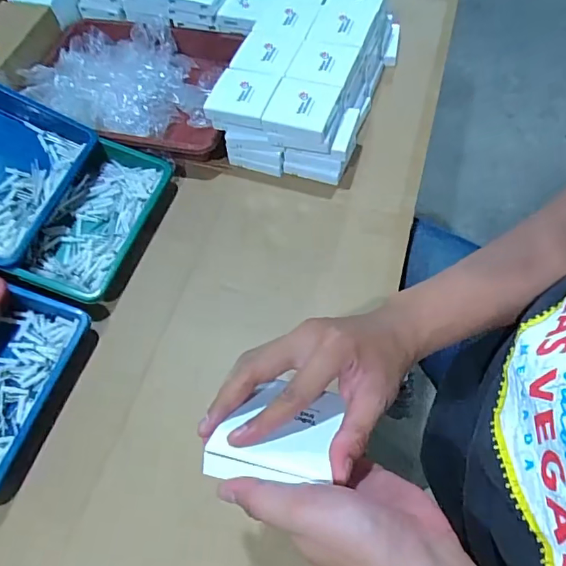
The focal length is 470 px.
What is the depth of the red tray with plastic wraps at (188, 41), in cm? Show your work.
Edge pixels: (54, 43), (225, 68)
Actual size: about 27.8 cm
Size in the image = sqrt((225 - 54)^2 + (68 - 43)^2) = 173 px
Depth = focal length * actual size / size in the image = 470 * 27.8 / 173 = 75.5 cm
